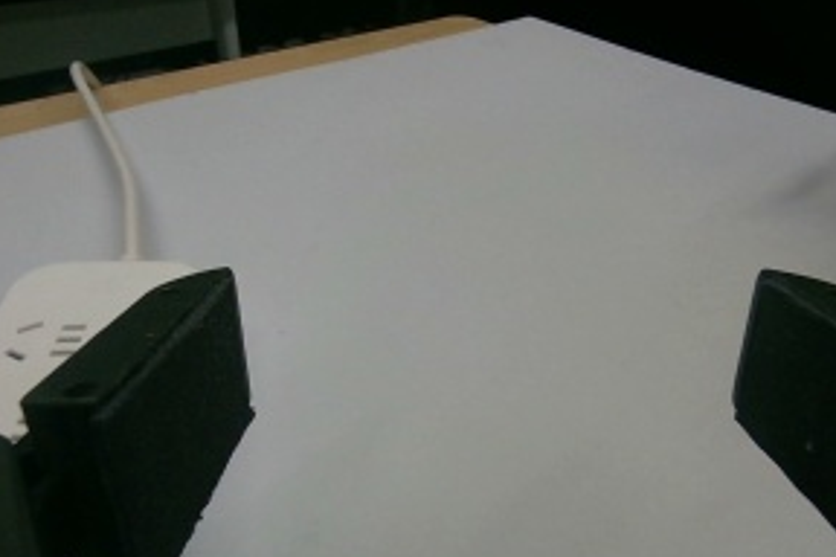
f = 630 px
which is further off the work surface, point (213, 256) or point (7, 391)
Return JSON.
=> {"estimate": "point (7, 391)"}
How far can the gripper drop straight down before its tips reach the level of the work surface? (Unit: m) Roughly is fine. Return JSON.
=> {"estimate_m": 0.11}
